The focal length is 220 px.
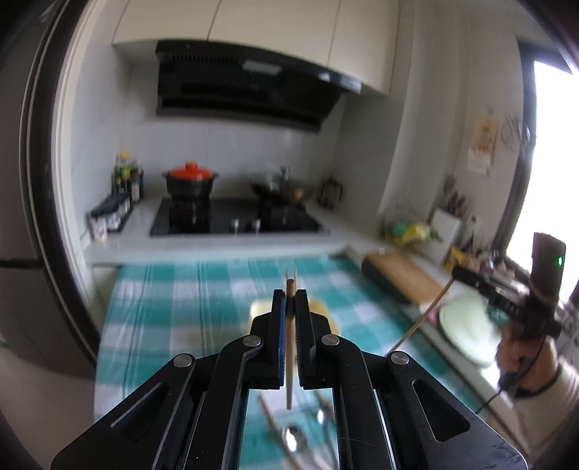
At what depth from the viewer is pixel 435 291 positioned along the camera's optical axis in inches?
26.41

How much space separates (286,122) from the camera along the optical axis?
1.07m

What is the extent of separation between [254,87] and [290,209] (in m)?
0.61

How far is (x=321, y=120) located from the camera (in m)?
1.12

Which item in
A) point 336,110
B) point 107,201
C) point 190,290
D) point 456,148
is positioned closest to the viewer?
point 190,290

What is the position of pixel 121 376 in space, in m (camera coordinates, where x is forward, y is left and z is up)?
(0.297, 0.343, -0.282)

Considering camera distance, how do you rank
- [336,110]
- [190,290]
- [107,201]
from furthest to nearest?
1. [336,110]
2. [107,201]
3. [190,290]

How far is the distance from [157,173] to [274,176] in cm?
63.1

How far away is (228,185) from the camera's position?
1206 mm

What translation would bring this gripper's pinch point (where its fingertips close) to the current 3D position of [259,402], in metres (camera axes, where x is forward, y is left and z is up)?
(0.218, 0.054, -0.284)

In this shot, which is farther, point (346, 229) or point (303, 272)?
point (346, 229)

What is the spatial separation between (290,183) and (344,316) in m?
0.64

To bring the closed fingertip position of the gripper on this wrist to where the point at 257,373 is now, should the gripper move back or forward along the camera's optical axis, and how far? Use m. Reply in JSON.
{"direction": "back", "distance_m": 0.066}

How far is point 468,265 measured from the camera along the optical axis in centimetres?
80.8

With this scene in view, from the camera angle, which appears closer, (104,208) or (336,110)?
(104,208)

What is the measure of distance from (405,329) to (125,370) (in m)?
0.76

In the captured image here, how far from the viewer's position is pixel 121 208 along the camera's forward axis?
71.2cm

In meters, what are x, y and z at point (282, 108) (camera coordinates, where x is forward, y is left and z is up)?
(0.995, 0.026, 0.663)

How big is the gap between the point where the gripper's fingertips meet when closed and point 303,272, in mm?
671

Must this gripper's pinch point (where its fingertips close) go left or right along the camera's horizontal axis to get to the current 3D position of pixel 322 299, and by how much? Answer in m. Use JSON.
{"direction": "right", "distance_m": 0.108}

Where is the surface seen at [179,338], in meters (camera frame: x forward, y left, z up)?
(0.442, 0.252, -0.231)

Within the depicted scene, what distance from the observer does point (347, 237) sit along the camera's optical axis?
1009 millimetres

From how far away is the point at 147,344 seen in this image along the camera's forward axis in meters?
0.40

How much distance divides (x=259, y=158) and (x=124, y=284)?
95.7 centimetres

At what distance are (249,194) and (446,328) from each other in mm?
1167

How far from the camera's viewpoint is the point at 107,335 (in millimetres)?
367

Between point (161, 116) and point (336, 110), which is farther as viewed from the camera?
point (336, 110)
